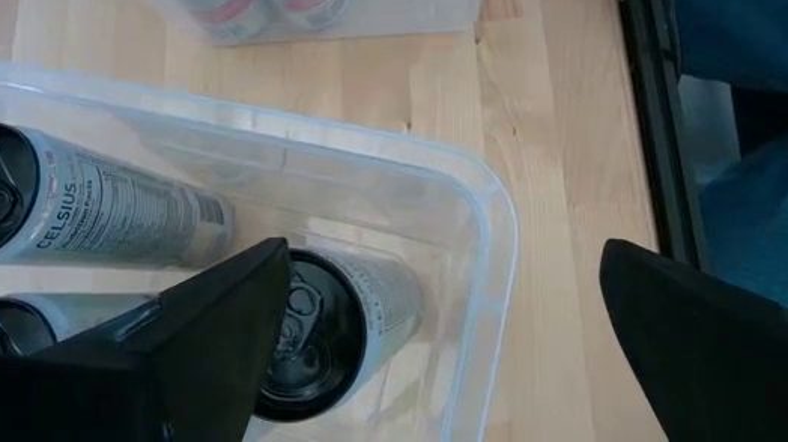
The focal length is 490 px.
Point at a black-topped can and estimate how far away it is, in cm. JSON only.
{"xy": [27, 200], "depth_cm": 18.8}
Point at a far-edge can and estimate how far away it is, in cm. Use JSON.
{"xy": [11, 323], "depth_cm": 18.1}
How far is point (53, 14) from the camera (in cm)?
39.8
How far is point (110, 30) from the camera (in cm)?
38.6
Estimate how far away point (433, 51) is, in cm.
34.3
